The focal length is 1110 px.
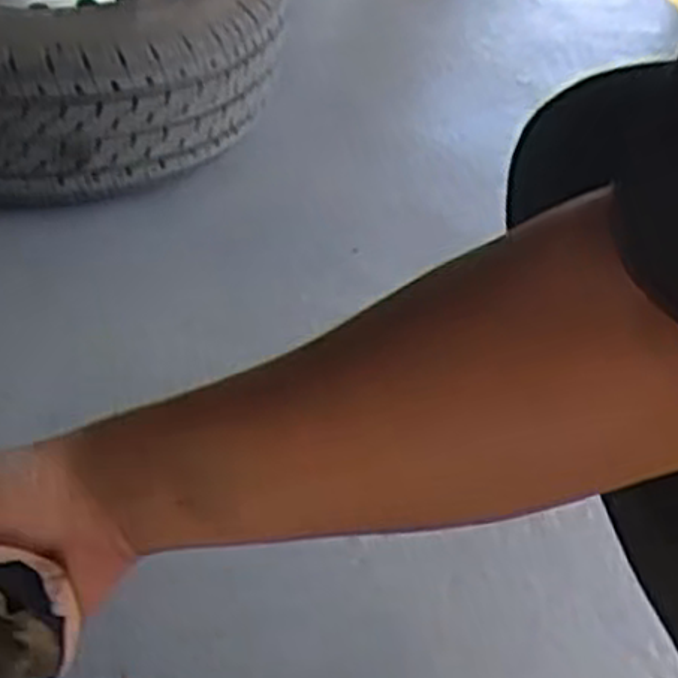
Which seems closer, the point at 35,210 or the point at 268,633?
the point at 268,633

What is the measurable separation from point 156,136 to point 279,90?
0.700ft

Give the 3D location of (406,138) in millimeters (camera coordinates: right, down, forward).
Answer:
(83, -251, 1407)

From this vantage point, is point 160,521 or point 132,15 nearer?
point 160,521

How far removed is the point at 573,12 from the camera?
68.89 inches

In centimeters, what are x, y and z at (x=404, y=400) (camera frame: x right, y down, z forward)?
(2.4, 2.3, 41.6)

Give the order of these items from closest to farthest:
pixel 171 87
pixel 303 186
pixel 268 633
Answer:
pixel 268 633, pixel 171 87, pixel 303 186

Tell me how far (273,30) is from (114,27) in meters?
0.233

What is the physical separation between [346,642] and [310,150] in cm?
68.8

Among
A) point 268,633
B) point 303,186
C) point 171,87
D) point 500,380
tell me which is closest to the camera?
point 500,380

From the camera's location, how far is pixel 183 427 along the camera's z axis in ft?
1.458

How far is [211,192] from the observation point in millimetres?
1233

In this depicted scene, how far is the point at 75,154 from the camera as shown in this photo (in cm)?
112.3

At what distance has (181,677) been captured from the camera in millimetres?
772

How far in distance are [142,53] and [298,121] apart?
0.930 feet

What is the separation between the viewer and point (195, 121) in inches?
47.00

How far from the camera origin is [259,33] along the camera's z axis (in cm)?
125.1

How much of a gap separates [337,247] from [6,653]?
862 millimetres

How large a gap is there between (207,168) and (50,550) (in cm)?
84.8

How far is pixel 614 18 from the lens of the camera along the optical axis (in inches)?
69.04

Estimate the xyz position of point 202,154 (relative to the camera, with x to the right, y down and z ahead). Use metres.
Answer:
(-0.152, -0.205, 1.227)

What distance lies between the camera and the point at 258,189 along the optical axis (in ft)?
4.173

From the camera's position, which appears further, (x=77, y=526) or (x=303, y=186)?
(x=303, y=186)
